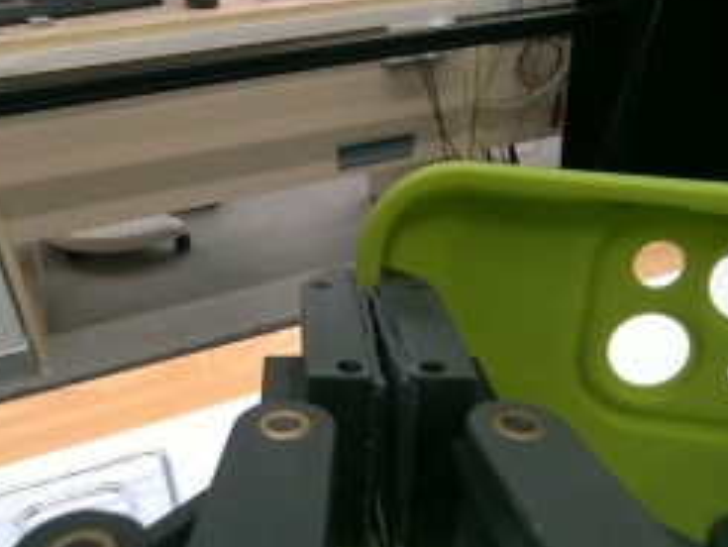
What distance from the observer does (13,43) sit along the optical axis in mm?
1182

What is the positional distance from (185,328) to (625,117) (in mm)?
1161

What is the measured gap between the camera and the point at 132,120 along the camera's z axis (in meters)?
1.36

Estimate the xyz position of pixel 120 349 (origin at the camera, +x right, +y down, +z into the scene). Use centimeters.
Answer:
(-62.0, 19.2, 158.1)

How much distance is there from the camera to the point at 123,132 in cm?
136.2

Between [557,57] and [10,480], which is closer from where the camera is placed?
[10,480]

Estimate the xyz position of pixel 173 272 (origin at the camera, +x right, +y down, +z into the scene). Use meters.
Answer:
(-0.576, -0.005, 1.902)

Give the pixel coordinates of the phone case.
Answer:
(631, 376)

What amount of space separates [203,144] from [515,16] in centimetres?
71.2

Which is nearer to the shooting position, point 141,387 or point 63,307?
point 141,387

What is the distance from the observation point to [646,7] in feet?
4.48

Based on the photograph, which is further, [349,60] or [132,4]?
[132,4]

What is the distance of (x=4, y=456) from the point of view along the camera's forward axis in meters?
0.43

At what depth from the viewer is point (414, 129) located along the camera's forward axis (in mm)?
1685

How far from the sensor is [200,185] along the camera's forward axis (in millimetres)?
1507

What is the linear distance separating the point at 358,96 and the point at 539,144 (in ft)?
2.25

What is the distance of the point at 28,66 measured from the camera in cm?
117.8

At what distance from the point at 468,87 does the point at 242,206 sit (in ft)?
3.13
